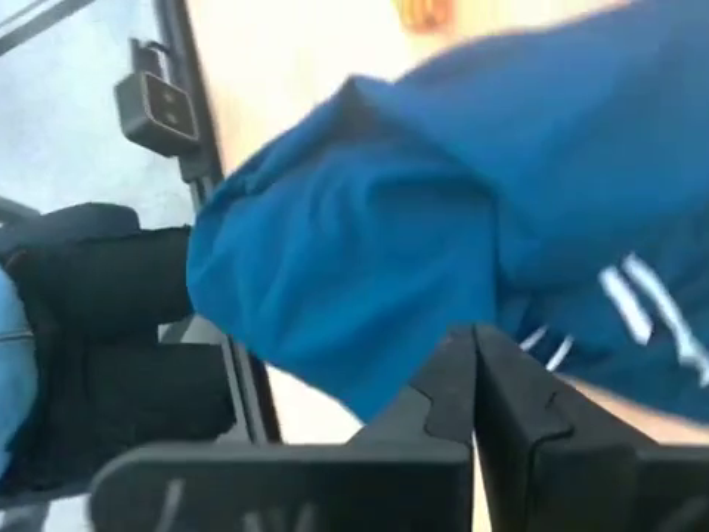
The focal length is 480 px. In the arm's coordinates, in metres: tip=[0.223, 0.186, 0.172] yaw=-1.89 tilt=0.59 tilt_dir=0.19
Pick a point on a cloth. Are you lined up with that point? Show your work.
Cloth: pixel (532, 191)
Going straight down, the gripper lands at: (536, 343)
Error right in the image ~ 0.011 m
Error up in the image ~ 0.052 m
Image right, in the arm's axes = (cos(yaw), sin(yaw)) = (cos(-1.89), sin(-1.89)) = (-0.314, -0.949)
Image up, in the arm's axes = (-sin(yaw), cos(yaw)) = (0.949, -0.314)
Move = error right * image right + error up * image up = 0.011 * (-0.314, -0.949) + 0.052 * (0.949, -0.314) = (0.046, -0.027) m
New position = tip + move = (0.223, 0.186) + (0.046, -0.027) = (0.269, 0.159) m
Distance to move = sqrt(0.046**2 + (-0.027)**2) = 0.053 m
Lined up (within 0.02 m)? 0.053 >= 0.02, so no
